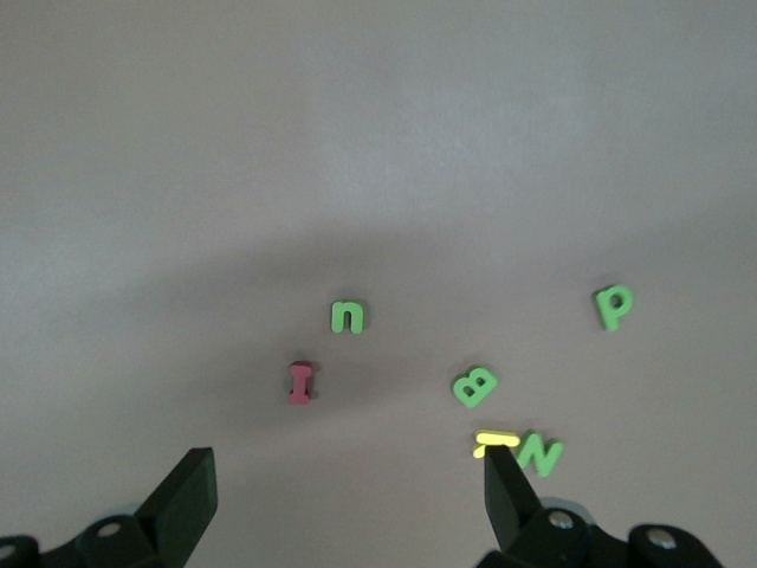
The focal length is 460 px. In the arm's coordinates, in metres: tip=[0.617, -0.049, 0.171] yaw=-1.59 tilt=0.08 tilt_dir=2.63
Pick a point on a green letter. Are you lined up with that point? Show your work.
Green letter: at (340, 308)
Where the gripper would land: (372, 325)
Offset right in the picture ≈ -0.022 m
Offset up in the picture ≈ 0.015 m
Picture right, in the arm's axes = (cos(yaw), sin(yaw)) = (cos(-1.59), sin(-1.59)) = (-0.019, -1.000)
Picture up, in the arm's axes = (-sin(yaw), cos(yaw)) = (1.000, -0.019)
Move = offset right × picture right + offset up × picture up = -0.022 × (-0.019, -1.000) + 0.015 × (1.000, -0.019) = (0.015, 0.022) m
New position = tip + move = (0.617, -0.049) + (0.015, 0.022) = (0.632, -0.027) m
Length of the move = √(0.015² + 0.022²) = 0.027 m
Lined up (within 0.02 m)? 0.027 ≥ 0.02, so no
